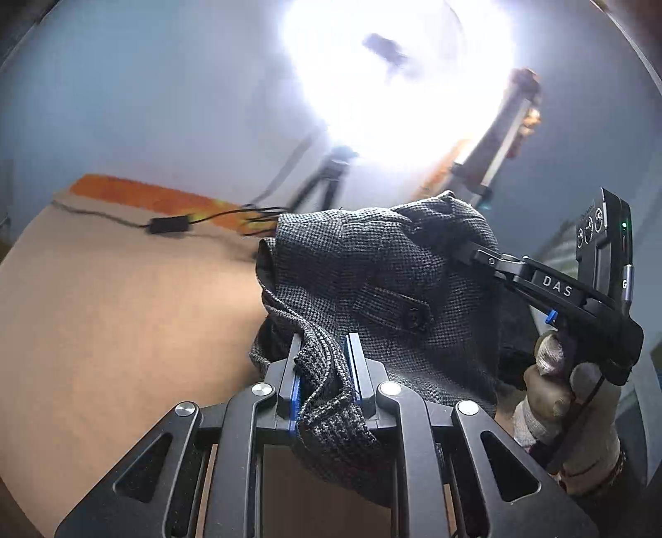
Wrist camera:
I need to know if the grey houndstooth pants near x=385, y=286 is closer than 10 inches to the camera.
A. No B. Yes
B. Yes
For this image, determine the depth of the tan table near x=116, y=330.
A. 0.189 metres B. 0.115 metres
A. 0.189 metres
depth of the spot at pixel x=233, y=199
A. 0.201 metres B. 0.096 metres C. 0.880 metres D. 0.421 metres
D. 0.421 metres
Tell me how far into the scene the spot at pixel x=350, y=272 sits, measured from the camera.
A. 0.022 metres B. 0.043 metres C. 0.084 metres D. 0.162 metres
D. 0.162 metres
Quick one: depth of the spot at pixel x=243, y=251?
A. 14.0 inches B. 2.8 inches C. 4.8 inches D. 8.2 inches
A. 14.0 inches
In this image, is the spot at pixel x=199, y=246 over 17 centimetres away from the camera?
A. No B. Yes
B. Yes
